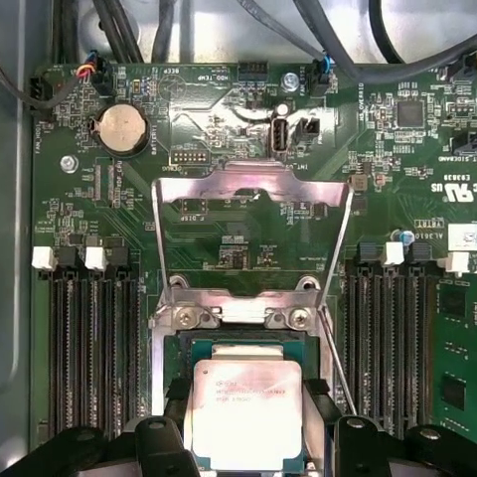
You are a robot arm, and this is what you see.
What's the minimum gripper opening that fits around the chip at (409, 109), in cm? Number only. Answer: 1.1
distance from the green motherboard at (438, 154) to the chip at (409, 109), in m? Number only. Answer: 0.023
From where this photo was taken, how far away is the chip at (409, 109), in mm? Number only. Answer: 168
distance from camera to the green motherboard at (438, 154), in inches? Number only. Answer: 6.6
